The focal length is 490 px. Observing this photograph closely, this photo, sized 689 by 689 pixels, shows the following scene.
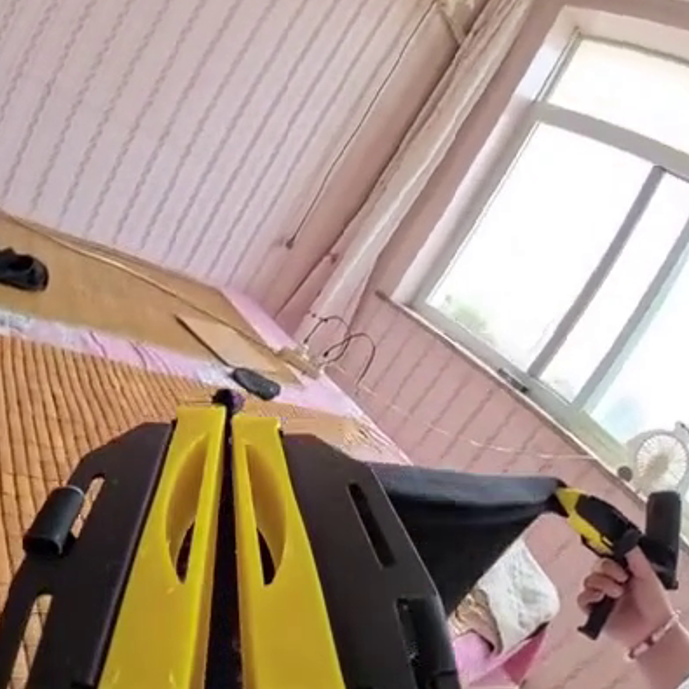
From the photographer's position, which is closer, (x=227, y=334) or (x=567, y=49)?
(x=227, y=334)

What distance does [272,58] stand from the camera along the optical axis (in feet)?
6.670

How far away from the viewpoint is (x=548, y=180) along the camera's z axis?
2.447 m

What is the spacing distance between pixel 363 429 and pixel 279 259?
3.999ft

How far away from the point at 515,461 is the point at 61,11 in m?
2.516

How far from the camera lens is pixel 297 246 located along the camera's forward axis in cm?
261.0

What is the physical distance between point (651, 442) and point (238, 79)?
2.253m

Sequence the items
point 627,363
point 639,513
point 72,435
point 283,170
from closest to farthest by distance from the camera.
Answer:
point 72,435 < point 639,513 < point 627,363 < point 283,170

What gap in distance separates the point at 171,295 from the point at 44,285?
2.028 ft

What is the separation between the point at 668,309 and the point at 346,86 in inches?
70.50

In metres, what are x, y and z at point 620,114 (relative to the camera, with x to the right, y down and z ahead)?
(1.476, -1.207, 2.277)

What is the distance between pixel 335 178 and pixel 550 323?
1288 millimetres

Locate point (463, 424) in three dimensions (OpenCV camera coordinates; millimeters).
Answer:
(535, 344, 2168)

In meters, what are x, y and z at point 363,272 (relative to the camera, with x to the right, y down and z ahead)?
(0.106, -0.377, 2.615)

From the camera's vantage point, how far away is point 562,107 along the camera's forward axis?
2.490m

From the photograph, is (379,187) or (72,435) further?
(379,187)

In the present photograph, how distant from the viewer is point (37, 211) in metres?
1.723

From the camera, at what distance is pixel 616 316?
2055 millimetres

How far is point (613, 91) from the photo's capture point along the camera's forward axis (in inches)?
91.31

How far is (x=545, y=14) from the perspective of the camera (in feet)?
7.761

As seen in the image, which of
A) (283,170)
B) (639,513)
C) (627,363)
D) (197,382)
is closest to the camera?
(197,382)

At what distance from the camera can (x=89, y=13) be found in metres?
1.490

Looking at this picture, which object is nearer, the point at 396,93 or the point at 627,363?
the point at 627,363
